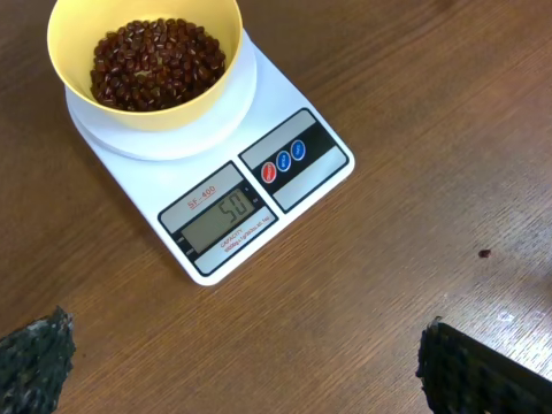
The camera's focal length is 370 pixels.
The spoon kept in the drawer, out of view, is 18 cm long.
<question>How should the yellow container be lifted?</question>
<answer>Keep it level so nothing spills.</answer>
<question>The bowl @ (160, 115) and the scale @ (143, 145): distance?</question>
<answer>2.0 inches.</answer>
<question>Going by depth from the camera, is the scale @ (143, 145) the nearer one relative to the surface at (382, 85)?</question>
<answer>Yes.</answer>
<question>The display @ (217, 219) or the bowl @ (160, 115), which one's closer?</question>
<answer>The bowl.</answer>
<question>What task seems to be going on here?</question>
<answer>Small reddish-brown kernels or beans are being weighed.</answer>
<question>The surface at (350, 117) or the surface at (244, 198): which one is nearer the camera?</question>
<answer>The surface at (244, 198).</answer>
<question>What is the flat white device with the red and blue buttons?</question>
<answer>It is a digital kitchen scale.</answer>
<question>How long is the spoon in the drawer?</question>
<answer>The spoon in the drawer is 18 cm long.</answer>
